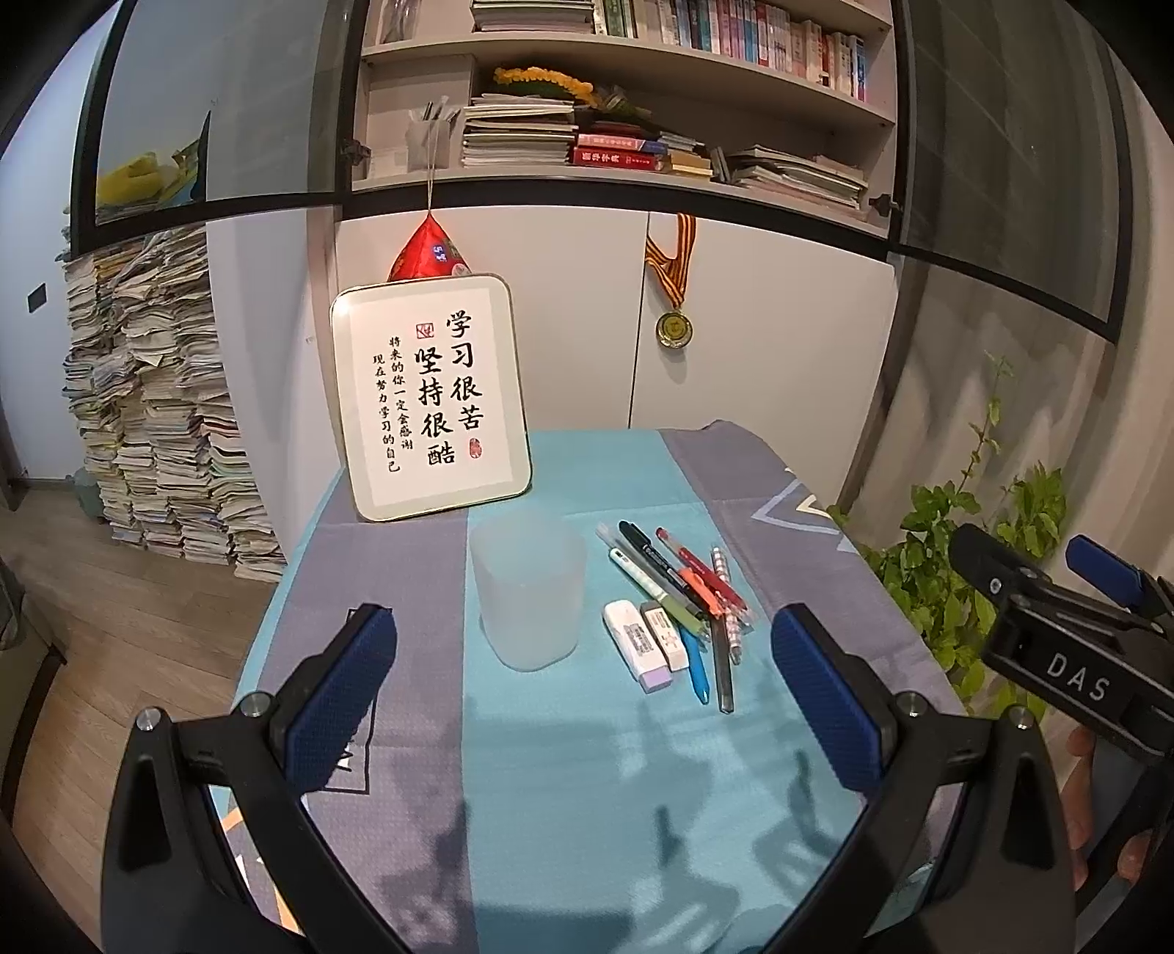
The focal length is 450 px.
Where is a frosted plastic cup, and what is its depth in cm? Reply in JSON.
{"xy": [527, 555], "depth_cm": 30.5}
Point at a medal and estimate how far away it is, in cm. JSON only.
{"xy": [674, 329], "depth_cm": 72.3}
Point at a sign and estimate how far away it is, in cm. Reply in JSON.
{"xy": [425, 356], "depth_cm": 42.6}
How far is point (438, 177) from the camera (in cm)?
57.5
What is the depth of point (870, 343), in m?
0.768
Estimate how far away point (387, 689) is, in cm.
27.3
